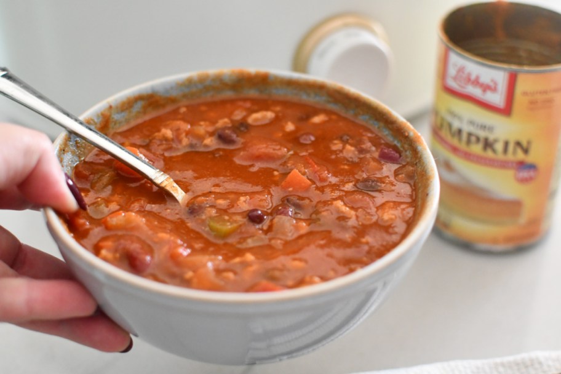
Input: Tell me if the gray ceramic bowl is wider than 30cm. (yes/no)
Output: no
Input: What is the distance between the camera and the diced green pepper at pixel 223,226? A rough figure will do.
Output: around 43cm
